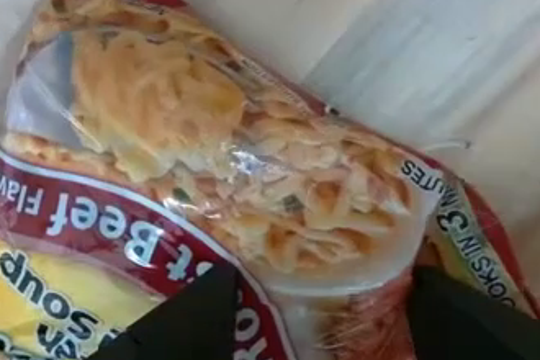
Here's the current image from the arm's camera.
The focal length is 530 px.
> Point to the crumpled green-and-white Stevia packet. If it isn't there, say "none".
none
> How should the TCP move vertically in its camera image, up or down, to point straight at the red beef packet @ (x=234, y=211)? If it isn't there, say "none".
up
